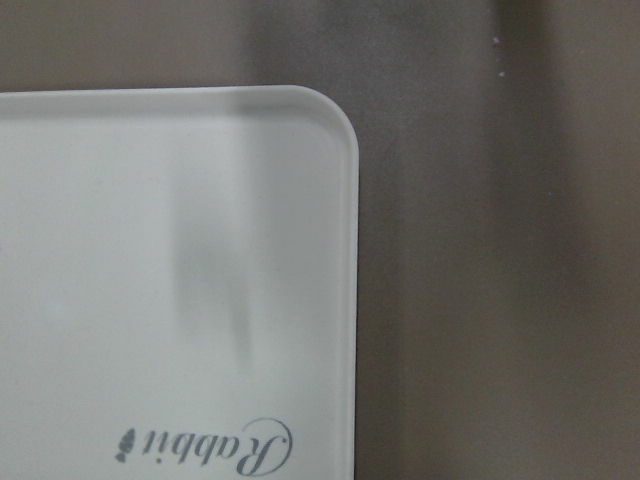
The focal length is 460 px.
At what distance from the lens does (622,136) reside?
0.691ft

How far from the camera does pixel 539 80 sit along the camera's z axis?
0.713 feet

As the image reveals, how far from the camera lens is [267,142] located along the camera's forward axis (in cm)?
23.1

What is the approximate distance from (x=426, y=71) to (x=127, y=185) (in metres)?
0.161

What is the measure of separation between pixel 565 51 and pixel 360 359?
0.174 m

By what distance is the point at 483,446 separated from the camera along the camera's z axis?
0.207 m

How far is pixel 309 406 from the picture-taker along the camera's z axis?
0.217 meters

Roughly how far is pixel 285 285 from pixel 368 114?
3.66 inches

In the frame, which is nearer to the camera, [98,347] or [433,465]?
[433,465]

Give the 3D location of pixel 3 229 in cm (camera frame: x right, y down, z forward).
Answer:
(-17.0, -0.5, 24.7)

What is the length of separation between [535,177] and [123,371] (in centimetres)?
22.0

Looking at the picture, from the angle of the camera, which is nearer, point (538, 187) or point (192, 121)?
point (538, 187)

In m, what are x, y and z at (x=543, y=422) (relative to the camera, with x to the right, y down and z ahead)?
(0.099, 0.082, 0.205)

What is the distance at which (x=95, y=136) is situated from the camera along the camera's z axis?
9.61 inches

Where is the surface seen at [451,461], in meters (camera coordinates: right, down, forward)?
(0.059, 0.100, 0.208)

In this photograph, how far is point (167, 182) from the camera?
236 mm

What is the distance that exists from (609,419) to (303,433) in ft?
0.445

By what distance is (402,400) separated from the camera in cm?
21.3

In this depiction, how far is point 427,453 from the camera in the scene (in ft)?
0.688

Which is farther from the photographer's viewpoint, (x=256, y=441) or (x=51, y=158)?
(x=51, y=158)

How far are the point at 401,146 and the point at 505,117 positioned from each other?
5.0 cm
